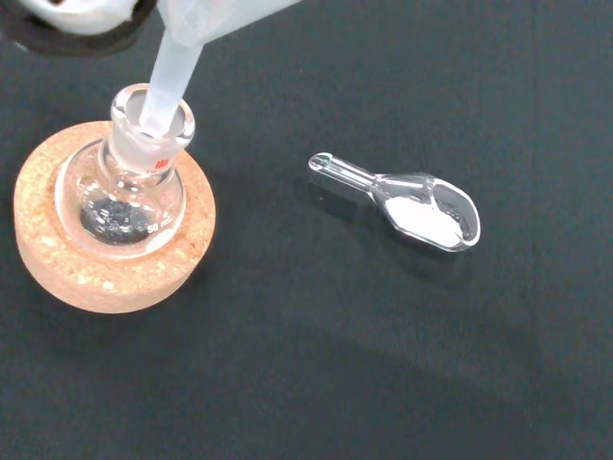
estimated depth of the small round-bottom flask at (x=129, y=187): 213mm.
more distant: the surface at (x=422, y=81) or the surface at (x=152, y=112): The surface at (x=422, y=81).
point-to-point distance the small round-bottom flask at (x=129, y=187)–the surface at (x=583, y=312): 292mm.
closer to viewer the surface at (x=361, y=245) vs the surface at (x=583, y=312): The surface at (x=361, y=245).
